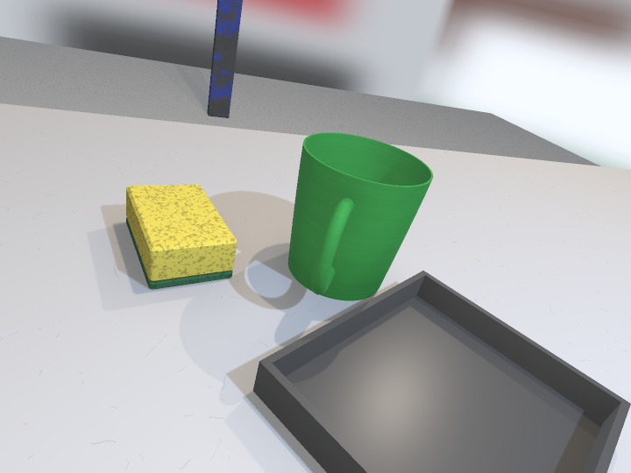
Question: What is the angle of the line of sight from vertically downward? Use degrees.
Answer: 60

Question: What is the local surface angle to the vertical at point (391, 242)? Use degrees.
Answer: 5

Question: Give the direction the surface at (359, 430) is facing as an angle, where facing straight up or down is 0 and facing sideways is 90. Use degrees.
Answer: 0

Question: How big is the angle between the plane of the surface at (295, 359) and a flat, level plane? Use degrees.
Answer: 90

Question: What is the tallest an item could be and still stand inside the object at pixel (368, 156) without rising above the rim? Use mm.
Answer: 96

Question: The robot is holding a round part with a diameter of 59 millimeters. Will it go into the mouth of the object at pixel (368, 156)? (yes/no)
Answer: Yes.

